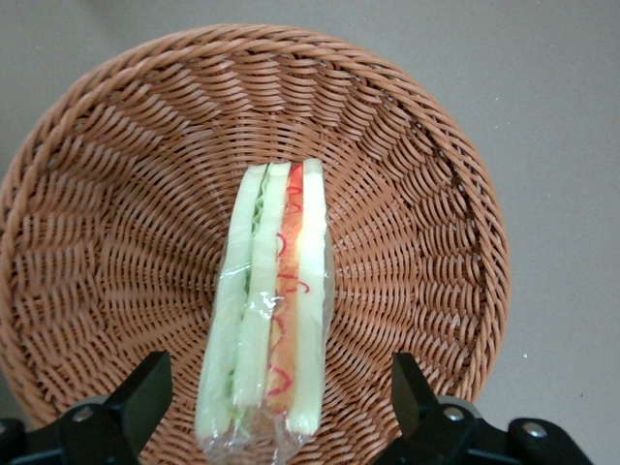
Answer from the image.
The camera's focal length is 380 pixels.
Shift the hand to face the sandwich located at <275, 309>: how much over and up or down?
left: 0.4 cm; up: 2.0 cm
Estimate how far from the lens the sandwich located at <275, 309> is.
16.6 cm
